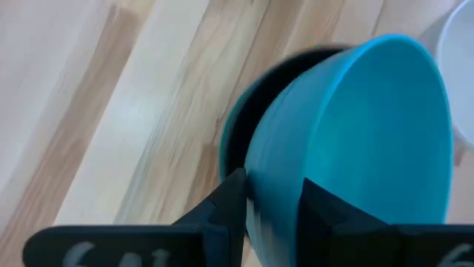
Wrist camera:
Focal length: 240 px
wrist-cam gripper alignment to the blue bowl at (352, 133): Right 64 millimeters and up 4 millimeters.
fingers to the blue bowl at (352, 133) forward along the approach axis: 52 millimeters.
